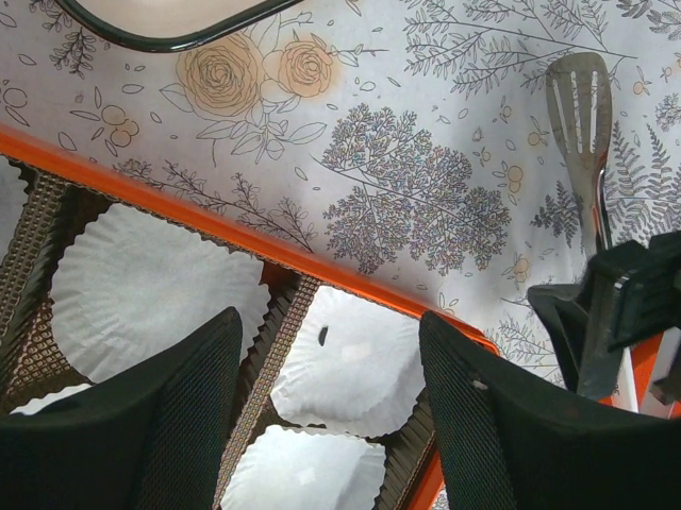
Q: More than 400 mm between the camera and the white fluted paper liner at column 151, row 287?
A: No.
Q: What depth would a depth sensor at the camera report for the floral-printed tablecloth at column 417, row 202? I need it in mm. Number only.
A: 261
